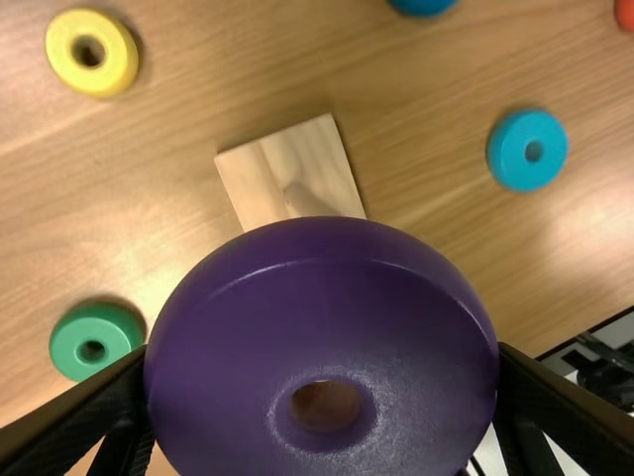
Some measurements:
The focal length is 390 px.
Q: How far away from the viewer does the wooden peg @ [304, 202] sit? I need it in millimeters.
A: The wooden peg @ [304, 202] sits about 264 mm away.
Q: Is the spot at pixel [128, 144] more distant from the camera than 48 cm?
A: no
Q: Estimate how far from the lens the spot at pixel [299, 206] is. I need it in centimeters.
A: Its depth is about 26 cm.
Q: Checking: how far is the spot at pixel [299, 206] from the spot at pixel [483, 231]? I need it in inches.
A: Around 6 in, point to point.
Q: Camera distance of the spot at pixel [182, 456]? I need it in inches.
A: Estimated at 3 in.
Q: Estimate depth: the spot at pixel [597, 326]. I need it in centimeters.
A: Depth: 39 cm.
